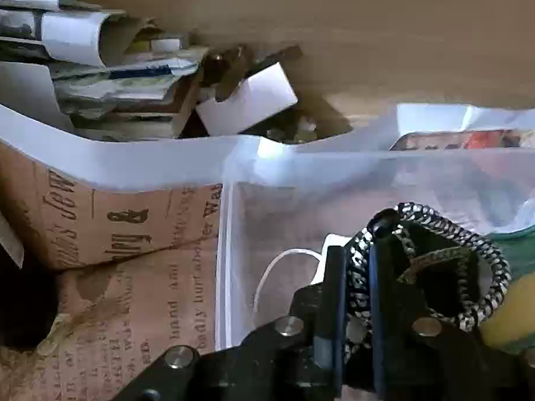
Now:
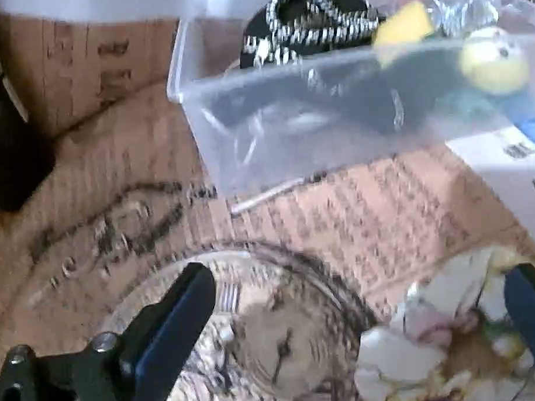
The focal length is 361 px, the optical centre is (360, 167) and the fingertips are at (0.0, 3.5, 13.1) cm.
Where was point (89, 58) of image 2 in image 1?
[96, 218]
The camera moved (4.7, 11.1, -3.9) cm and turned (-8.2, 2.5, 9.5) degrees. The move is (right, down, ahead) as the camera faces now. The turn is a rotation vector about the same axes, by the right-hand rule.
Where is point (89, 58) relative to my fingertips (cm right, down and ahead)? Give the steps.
Same point in image 1: (96, 218)
Lens distortion: too large to triangulate
Depth ≈ 20.0 cm
Right of the camera ≈ -19.9 cm
Down from the camera ≈ -8.0 cm
Offset = (right, down, depth) - fingertips = (-19.9, -8.0, 20.0) - (0.0, 3.5, 13.1) = (-19.9, -11.5, 6.9) cm
Would closing now pinch that exact spot? no
